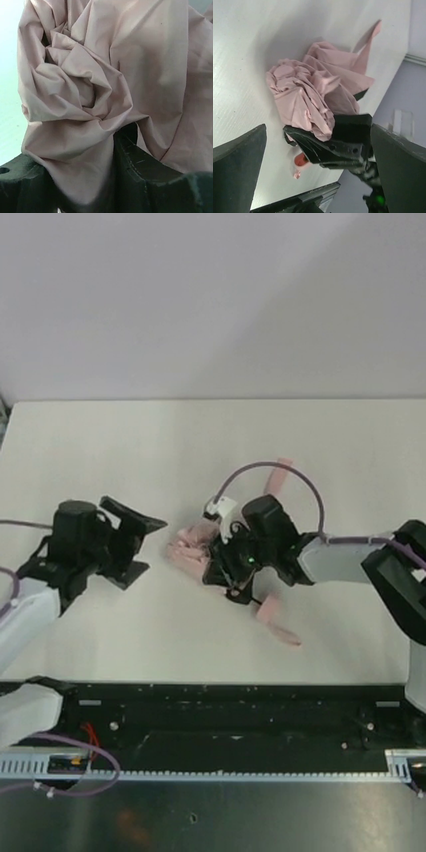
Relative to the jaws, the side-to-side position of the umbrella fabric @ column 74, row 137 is 0.004 m left.
